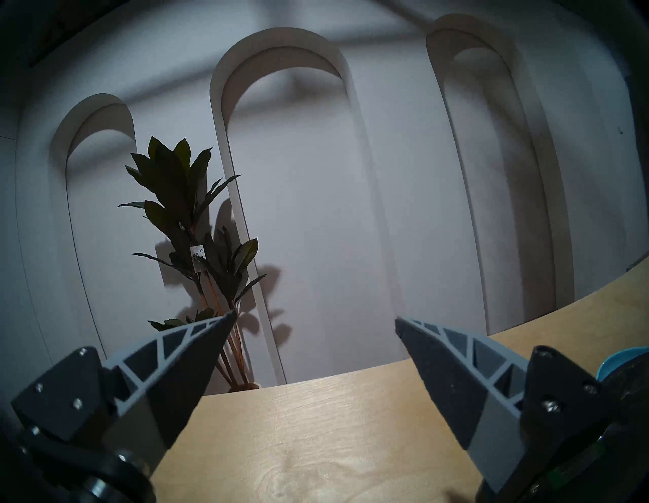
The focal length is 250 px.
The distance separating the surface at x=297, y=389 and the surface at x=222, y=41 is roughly 1.77 m.
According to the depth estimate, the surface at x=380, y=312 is 1.57 m from the camera.
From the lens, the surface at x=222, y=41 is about 1.24 m away.
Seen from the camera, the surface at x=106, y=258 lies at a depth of 1.49 m.
